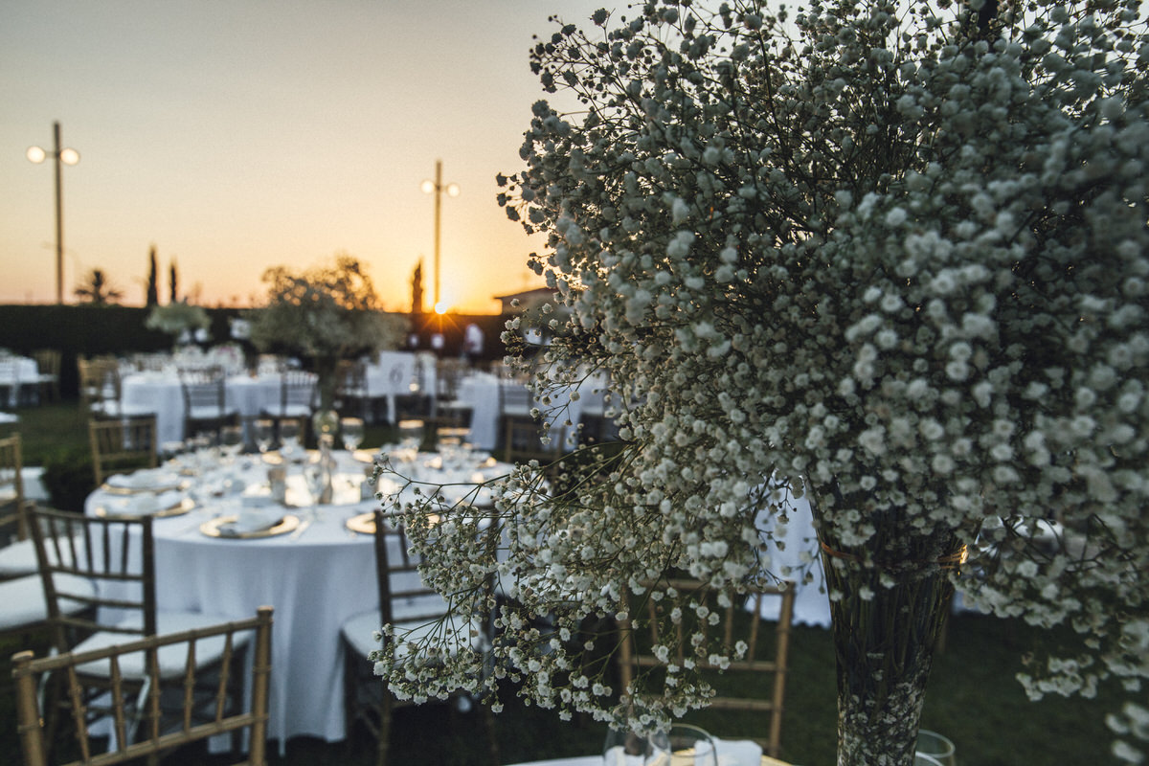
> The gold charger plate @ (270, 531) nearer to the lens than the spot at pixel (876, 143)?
No
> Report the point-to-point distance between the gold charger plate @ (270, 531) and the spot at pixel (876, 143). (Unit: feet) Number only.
7.3
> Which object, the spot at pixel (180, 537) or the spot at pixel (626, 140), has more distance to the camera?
spot at pixel (180, 537)
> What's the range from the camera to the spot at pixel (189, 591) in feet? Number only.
8.7
